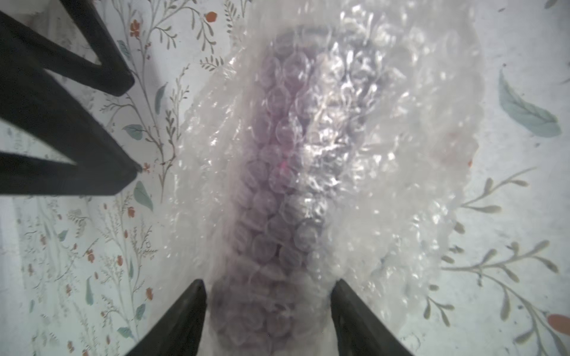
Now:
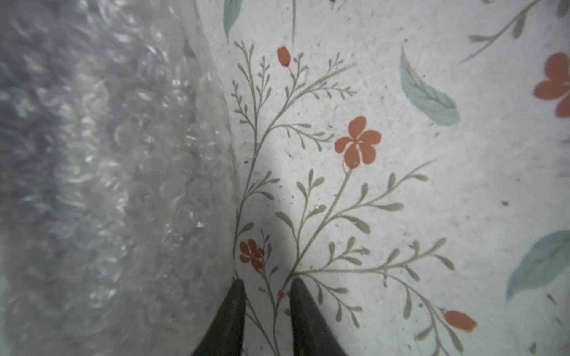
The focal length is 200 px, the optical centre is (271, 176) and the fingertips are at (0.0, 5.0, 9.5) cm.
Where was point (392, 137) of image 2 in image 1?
[489, 145]
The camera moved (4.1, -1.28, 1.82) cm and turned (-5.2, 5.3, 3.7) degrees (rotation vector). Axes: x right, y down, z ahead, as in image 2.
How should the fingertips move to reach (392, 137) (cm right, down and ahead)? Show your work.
Match in image 1: (489, 145)
Lens distortion: small
Corrected for the turn = (489, 145) rotated by (5.2, -5.3, -3.7) degrees = (453, 117)
Shift in x = 453 - 392 = 61 px
Pixels from centre = 453 - 271 = 182 px
Depth = (focal length · move right - pixels from centre · move ahead) / shift = (200 · 4.1 - 182 · 1.82) / 61 = (820 - 331.24) / 61 = 488.76 / 61 = 8.0 cm
Right of the camera = (x - centre x) · depth / focal length = (392 - 271) · 8.0 / 200 = 4.8 cm
Down from the camera = (y - centre y) · depth / focal length = (137 - 176) · 8.0 / 200 = -1.6 cm
Offset = (right, down, depth) - fingertips = (4.8, -1.6, 8.0) - (0.0, 5.0, 9.5) = (4.8, -6.6, -1.5) cm
Between the fingers? no
